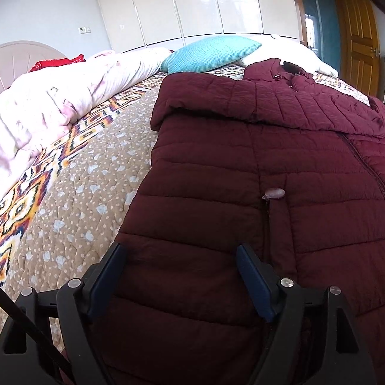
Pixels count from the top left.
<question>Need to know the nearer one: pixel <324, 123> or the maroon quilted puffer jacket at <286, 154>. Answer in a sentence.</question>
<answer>The nearer one is the maroon quilted puffer jacket at <286, 154>.</answer>
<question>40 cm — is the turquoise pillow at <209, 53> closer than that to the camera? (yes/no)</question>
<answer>No</answer>
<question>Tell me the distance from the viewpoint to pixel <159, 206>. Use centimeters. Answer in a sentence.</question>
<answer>That's 13.2 cm.</answer>
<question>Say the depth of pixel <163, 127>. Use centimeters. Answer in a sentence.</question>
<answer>It's roughly 22.1 cm from the lens.</answer>
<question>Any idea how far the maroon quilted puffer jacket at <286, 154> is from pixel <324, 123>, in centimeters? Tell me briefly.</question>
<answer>11.1 cm</answer>
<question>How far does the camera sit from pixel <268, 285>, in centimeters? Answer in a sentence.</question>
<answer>I'd estimate 6.8 cm.</answer>
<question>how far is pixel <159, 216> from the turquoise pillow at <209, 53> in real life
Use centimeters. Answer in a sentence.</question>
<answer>I get 73.6 cm.</answer>
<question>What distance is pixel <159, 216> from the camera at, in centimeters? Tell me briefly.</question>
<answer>Estimated at 12.6 cm.</answer>
